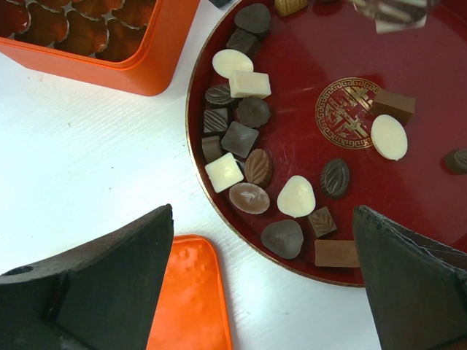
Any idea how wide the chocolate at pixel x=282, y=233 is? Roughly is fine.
31 mm
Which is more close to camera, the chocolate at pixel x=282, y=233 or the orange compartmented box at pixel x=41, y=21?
the chocolate
